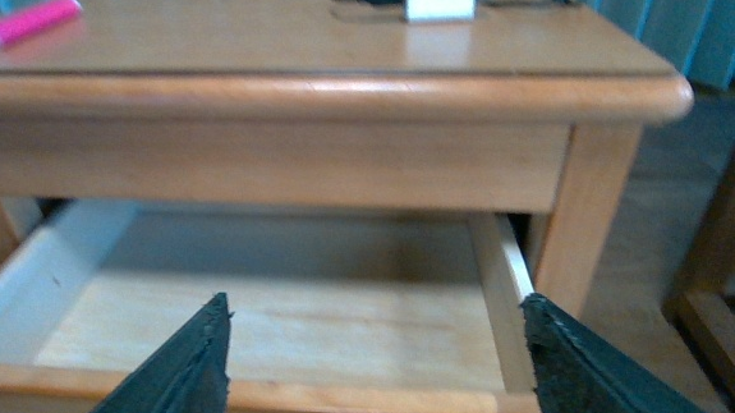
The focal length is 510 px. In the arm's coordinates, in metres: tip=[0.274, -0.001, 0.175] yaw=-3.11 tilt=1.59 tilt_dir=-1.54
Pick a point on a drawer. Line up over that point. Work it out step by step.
Drawer: at (21, 289)
Where the gripper would land: below the picture
Gap right in the picture ≈ -0.233 m
Gap up in the picture ≈ 0.200 m
Picture right, in the arm's axes = (cos(yaw), sin(yaw)) = (cos(-3.11), sin(-3.11)) = (-1.000, -0.032)
Picture up, in the arm's axes = (-sin(yaw), cos(yaw)) = (0.032, -1.000)
Move = gap right × picture right + gap up × picture up = -0.233 × (-1.000, -0.032) + 0.200 × (0.032, -1.000) = (0.239, -0.193) m
Goal = tip + move = (0.274, -0.001) + (0.239, -0.193) = (0.513, -0.194) m
Distance to move = √(0.239² + (-0.193)²) = 0.307 m
Lined up before the move (within 0.02 m)? 0.307 ≥ 0.02, so no
